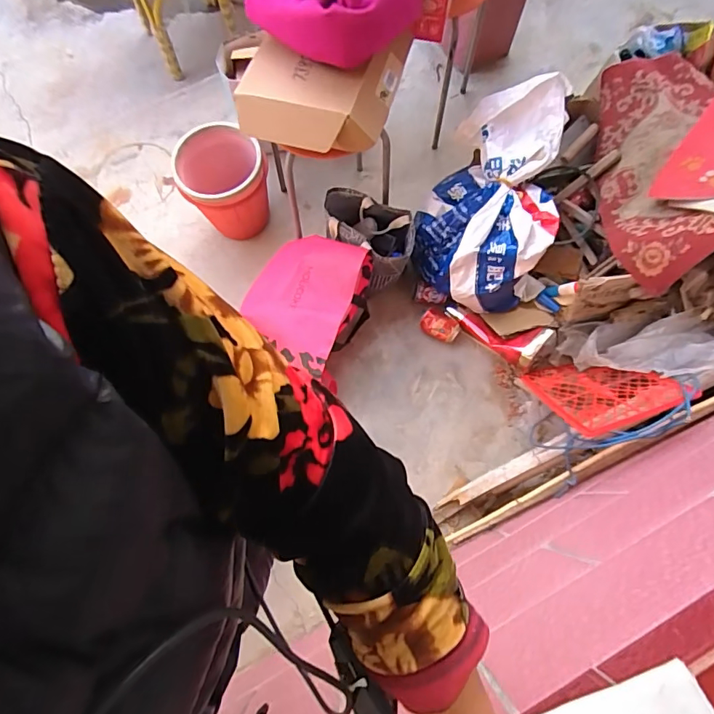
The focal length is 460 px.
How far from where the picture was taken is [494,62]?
166.3cm

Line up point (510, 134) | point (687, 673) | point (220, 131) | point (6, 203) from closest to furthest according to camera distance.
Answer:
point (6, 203) → point (687, 673) → point (510, 134) → point (220, 131)

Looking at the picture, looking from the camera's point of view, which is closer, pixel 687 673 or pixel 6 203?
pixel 6 203

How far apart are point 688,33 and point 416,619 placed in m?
1.658

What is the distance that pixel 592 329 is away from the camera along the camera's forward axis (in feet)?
4.249

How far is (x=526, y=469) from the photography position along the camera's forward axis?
115.1 centimetres

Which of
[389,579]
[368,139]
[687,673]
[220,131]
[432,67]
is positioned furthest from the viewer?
[432,67]

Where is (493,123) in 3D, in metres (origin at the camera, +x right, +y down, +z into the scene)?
(0.342, -0.586, 1.165)

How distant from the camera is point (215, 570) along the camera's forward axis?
24.4cm

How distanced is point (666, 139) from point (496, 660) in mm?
1274

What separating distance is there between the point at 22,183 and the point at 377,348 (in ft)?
4.085

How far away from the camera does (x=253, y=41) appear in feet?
4.469

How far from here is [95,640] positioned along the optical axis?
16.8cm

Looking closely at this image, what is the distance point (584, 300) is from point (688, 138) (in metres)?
0.470

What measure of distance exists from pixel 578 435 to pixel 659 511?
408 mm

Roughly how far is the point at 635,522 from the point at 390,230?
93.5 centimetres

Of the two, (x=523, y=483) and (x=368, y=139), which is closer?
(x=368, y=139)

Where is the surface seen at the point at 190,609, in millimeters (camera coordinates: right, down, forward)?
(-83, 125, 231)

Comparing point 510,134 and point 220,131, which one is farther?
point 220,131

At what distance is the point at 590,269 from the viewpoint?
1291 millimetres

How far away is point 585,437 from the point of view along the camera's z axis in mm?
1084

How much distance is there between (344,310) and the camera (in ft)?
4.059

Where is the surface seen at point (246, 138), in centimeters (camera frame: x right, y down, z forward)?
(-30.5, -60.2, 128.1)
